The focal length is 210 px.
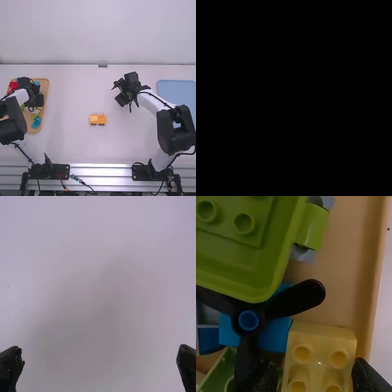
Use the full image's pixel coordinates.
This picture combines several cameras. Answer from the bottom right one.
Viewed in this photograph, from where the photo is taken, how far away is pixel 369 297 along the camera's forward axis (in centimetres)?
10.6

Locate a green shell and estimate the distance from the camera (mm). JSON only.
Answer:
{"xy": [229, 252], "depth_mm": 86}

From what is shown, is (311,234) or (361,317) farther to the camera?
(361,317)

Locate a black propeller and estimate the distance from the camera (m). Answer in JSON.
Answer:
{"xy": [300, 296], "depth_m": 0.085}

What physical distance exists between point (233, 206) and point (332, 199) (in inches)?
1.61

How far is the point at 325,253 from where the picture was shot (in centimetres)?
10.6

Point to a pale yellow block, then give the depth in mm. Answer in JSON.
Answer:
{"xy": [317, 368], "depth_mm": 94}

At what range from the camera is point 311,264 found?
0.108 metres

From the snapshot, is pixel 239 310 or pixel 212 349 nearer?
pixel 239 310

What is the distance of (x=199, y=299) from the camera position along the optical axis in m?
0.088

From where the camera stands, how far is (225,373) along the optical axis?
104 millimetres

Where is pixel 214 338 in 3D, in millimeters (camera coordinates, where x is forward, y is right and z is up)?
(104, -38, -22)

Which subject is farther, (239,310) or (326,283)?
(326,283)

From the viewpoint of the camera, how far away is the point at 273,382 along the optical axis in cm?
8.9

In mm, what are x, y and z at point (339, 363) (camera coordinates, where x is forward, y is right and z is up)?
(92, 21, -31)

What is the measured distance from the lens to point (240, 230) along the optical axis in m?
0.084

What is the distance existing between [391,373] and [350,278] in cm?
6.0

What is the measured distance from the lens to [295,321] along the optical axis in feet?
0.357

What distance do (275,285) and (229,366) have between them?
58 mm

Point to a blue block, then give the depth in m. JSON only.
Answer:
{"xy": [277, 334], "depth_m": 0.094}
